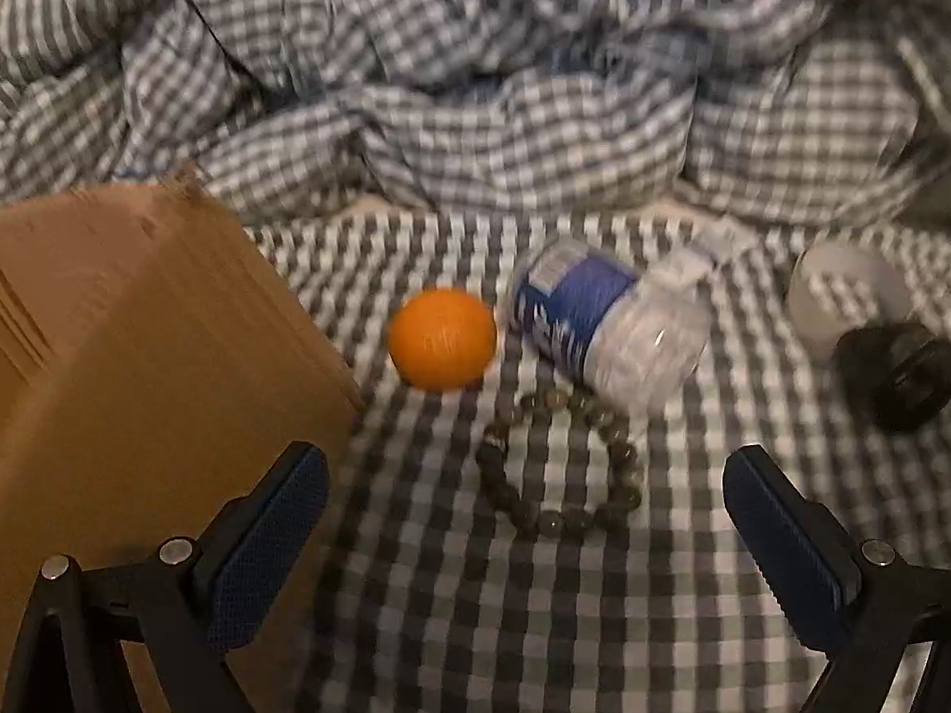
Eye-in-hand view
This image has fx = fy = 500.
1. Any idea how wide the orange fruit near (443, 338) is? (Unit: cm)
~5.6 centimeters
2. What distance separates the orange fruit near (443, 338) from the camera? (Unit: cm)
~23.8 centimeters
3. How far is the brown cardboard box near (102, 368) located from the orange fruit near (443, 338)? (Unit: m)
~0.164 meters
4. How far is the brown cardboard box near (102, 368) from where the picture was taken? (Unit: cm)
~8.5 centimeters
